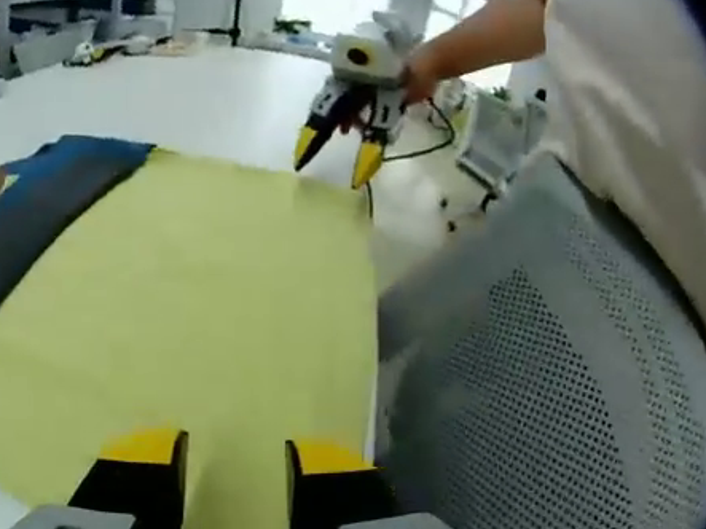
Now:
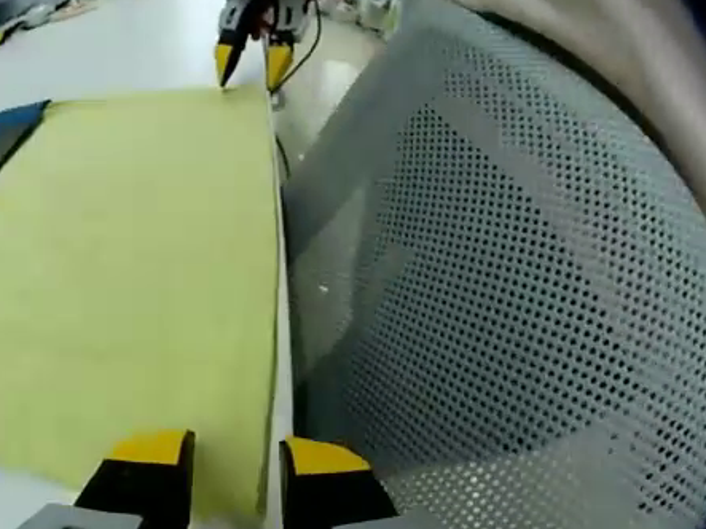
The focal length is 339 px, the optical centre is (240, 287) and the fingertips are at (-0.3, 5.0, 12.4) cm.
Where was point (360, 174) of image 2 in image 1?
[450, 313]
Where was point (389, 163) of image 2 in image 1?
[478, 309]
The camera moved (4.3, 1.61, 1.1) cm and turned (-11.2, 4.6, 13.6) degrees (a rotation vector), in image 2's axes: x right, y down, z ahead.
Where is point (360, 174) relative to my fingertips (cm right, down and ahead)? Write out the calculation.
In image 1: (450, 313)
Lens distortion: too large to triangulate
Depth: about 16.6 cm
Right of the camera: about 6.4 cm
Down from the camera: about -6.0 cm
Offset = (right, down, depth) - fingertips = (6.4, -6.0, 16.6) - (-0.3, 5.0, 12.4) = (6.7, -11.0, 4.2) cm
Between the fingers? no
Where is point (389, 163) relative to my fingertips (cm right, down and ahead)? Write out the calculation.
In image 1: (478, 309)
Lens distortion: too large to triangulate
Depth: about 14.7 cm
Right of the camera: about 7.3 cm
Down from the camera: about -6.1 cm
Offset = (right, down, depth) - fingertips = (7.3, -6.1, 14.7) - (-0.3, 5.0, 12.4) = (7.6, -11.1, 2.3) cm
Between the fingers? no
